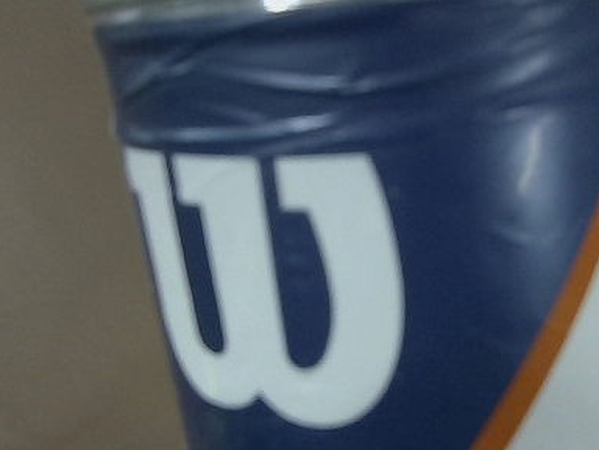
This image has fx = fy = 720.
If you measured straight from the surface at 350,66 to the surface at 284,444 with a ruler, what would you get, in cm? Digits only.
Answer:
4.7
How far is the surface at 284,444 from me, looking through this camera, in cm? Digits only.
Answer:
9.0
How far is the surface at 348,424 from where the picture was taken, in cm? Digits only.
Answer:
8.6
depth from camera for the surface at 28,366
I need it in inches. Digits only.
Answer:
10.1
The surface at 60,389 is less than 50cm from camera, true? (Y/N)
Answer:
Y
